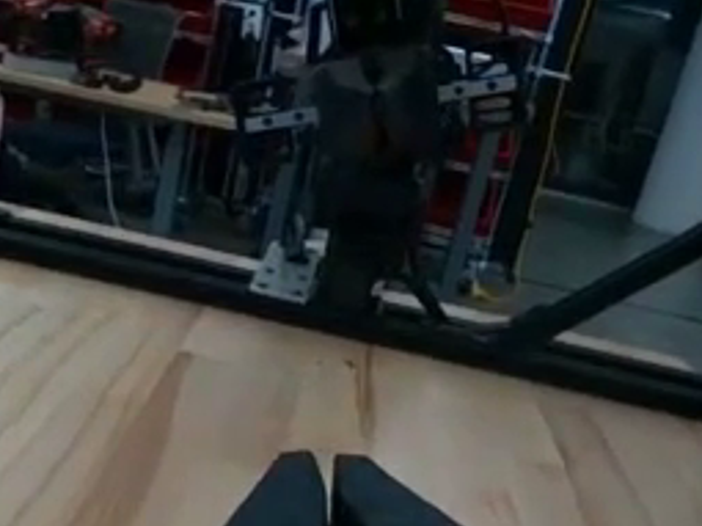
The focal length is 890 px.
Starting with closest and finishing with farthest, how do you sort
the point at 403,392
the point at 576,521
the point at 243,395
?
the point at 576,521 → the point at 243,395 → the point at 403,392

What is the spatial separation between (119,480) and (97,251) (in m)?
0.394

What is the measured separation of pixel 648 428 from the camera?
733 mm

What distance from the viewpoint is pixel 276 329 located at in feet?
2.476

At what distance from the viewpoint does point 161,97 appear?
3169 millimetres

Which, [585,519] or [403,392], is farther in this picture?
[403,392]

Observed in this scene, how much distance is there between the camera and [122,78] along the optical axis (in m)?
3.254

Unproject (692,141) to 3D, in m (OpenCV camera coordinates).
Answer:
(1.879, -0.657, 5.243)

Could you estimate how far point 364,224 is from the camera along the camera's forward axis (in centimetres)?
74.3

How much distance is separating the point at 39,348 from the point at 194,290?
201 mm

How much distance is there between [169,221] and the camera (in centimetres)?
338.5

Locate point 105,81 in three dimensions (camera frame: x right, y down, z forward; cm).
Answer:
(-88.4, -64.7, 319.6)

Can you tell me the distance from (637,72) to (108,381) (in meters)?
5.107

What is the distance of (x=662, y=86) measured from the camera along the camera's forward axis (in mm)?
5244

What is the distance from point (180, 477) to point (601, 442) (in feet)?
1.149

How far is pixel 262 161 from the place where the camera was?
23.97 inches

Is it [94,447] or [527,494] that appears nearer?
[94,447]

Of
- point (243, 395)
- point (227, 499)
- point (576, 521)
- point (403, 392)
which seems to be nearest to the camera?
point (227, 499)

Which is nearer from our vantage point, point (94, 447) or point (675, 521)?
point (94, 447)

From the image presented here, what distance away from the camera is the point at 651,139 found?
5.292 meters

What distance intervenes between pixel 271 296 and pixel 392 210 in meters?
0.134

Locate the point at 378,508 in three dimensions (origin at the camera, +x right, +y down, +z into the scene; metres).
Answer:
(0.003, 0.025, 0.089)

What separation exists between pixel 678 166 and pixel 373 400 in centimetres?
501.3
